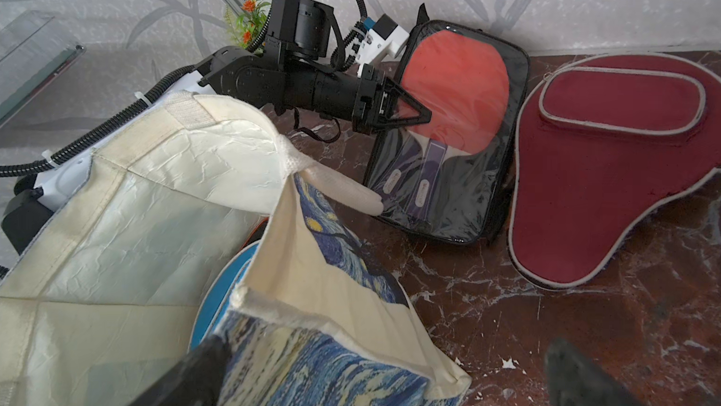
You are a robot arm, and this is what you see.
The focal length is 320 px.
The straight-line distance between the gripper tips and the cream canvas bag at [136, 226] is thirty-four centimetres.
